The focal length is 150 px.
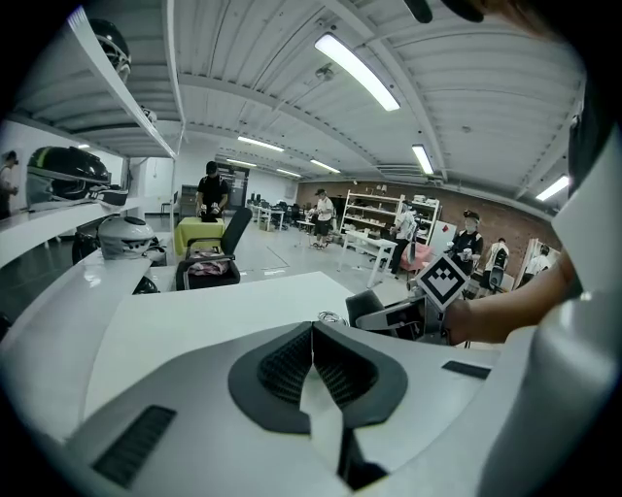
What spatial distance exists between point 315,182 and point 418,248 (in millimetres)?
4053

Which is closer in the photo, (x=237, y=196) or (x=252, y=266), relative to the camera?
(x=252, y=266)

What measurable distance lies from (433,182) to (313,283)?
4.454m

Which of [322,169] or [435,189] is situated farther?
[322,169]

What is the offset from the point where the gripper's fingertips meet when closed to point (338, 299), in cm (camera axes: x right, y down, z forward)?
(10.5, 13.9, 42.9)

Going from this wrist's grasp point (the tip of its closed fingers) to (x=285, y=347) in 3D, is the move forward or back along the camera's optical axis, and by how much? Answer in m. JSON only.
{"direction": "back", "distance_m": 0.037}

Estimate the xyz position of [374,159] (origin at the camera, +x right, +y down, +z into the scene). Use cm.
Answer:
(189.4, -260.1, 366.1)

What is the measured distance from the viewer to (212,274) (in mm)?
1027

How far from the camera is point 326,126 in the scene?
251.5 cm

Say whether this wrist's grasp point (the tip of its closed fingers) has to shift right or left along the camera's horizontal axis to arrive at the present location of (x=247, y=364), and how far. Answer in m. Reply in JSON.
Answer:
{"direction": "left", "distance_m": 0.035}

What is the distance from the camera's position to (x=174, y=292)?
0.363 m

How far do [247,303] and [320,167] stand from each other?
550.9 centimetres

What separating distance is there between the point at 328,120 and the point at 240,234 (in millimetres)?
2949

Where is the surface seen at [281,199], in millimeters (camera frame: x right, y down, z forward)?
(-1019, -1834, 5186)

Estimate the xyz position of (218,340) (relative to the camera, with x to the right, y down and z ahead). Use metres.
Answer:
(-0.210, 0.211, 0.275)

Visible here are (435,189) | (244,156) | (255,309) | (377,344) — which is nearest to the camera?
(377,344)

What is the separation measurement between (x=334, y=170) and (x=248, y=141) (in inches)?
111.47

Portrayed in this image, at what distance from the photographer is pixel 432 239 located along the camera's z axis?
3028 millimetres

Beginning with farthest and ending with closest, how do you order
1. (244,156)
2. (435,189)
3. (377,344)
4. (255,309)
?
(244,156) > (435,189) > (255,309) > (377,344)

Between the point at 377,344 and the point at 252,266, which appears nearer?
the point at 377,344

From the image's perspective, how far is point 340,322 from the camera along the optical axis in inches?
8.95

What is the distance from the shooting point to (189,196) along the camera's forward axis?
3.785 m

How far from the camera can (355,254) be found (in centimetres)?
395.2

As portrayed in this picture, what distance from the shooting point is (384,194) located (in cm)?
405.5

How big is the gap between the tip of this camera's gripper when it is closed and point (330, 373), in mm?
42

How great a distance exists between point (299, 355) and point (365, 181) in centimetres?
529.6

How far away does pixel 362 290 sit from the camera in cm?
219.2
